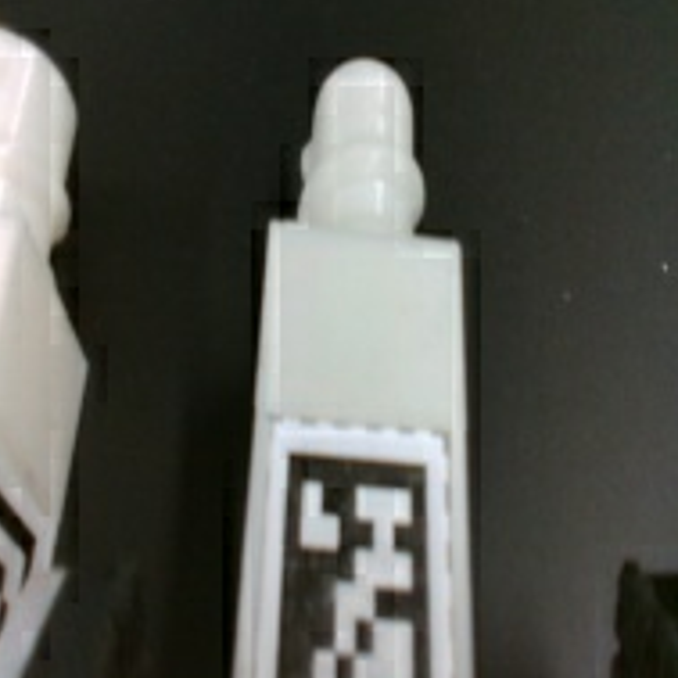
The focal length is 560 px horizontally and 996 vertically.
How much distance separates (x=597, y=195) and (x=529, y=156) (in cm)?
1.6

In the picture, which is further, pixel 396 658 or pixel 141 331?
pixel 141 331

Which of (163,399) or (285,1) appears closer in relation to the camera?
(163,399)

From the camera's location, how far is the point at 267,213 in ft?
0.414

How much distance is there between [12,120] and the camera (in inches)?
3.98

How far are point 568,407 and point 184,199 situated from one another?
0.282ft

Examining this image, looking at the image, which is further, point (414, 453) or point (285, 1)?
point (285, 1)

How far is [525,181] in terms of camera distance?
0.132 meters

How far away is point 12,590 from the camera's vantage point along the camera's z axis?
0.091 m

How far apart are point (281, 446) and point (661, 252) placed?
0.096m

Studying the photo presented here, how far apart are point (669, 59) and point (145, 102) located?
13.1 cm

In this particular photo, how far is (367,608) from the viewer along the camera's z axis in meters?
0.074

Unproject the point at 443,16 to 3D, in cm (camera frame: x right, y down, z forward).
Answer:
(2.7, -4.7, 14.4)

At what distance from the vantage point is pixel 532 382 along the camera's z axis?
11.8cm

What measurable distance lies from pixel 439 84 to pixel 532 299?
38mm

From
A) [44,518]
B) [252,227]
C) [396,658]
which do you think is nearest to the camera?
[396,658]

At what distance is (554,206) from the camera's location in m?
0.130

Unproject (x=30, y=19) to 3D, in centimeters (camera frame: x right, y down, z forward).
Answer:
(-7.5, -4.4, 13.8)

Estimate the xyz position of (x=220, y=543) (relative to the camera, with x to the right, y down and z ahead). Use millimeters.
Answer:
(-22, 21, 106)

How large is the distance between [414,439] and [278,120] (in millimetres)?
69

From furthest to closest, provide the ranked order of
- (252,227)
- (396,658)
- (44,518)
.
(252,227)
(44,518)
(396,658)

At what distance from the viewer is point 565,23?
0.146m

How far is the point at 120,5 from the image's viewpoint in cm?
14.0
